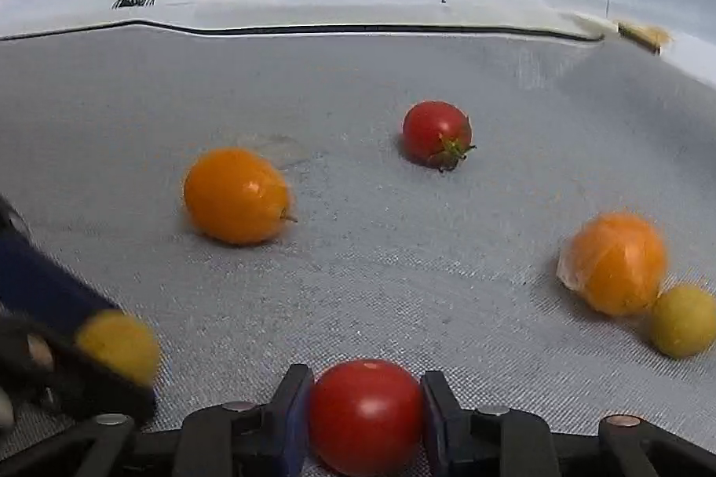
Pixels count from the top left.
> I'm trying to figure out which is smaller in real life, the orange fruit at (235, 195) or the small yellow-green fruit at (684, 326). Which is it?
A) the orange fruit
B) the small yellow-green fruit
B
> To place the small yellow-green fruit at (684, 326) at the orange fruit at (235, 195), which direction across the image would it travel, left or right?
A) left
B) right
A
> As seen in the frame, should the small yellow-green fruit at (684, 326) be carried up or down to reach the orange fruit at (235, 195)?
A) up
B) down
A
